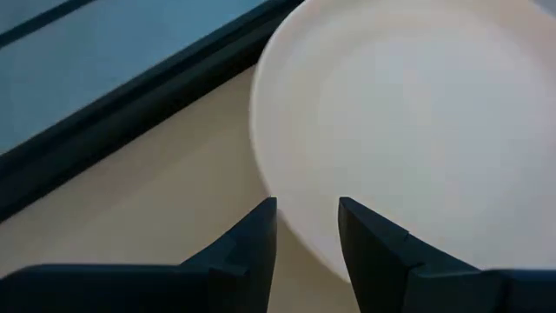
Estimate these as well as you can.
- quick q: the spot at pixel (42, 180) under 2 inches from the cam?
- no
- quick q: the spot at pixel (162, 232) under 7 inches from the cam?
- yes
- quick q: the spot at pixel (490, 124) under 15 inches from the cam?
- yes
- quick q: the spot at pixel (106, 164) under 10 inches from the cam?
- yes
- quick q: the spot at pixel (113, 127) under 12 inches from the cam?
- yes
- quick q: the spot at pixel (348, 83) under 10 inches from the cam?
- yes
